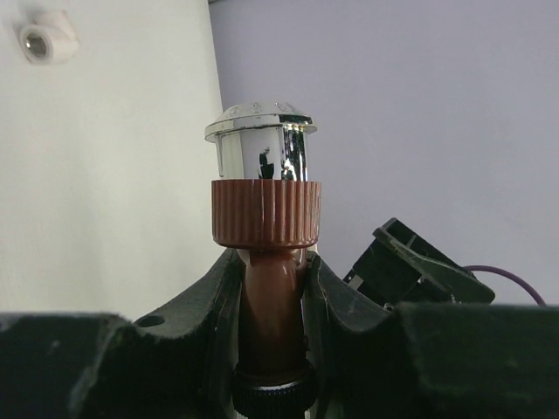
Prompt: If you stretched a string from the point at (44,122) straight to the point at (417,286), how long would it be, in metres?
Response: It comes to 0.408 m.

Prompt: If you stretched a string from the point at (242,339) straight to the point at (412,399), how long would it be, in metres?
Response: It comes to 0.075 m.

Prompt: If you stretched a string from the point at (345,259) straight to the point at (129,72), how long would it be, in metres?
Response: It comes to 0.605 m.

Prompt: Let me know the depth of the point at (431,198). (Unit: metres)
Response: 0.783 m, roughly.

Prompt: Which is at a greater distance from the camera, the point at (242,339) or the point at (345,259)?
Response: The point at (345,259) sits farther back.

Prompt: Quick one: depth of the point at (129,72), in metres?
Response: The camera is 0.506 m from the point at (129,72).

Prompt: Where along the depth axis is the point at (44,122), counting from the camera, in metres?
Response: Approximately 0.361 m.

